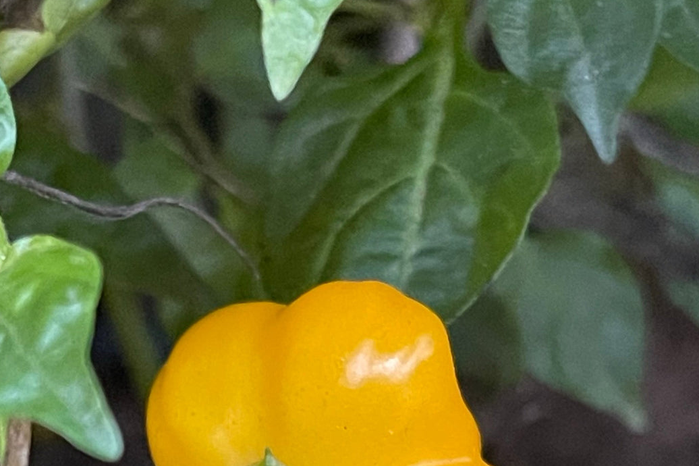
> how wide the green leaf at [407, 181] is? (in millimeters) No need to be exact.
38
